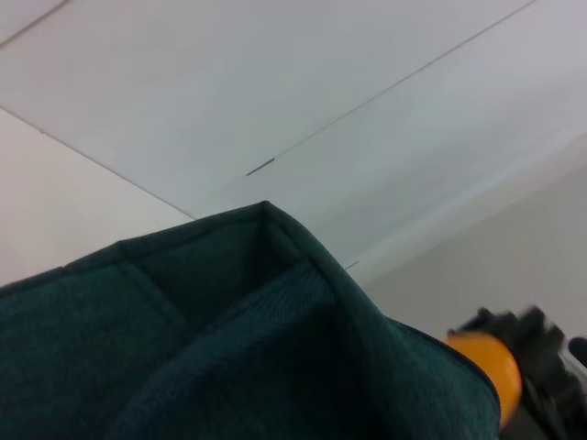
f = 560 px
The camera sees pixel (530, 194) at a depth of 161.2 centimetres.
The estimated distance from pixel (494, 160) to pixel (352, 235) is 33.6 centimetres.
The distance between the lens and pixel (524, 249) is 160.9 centimetres.
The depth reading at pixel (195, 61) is 50.9 centimetres.
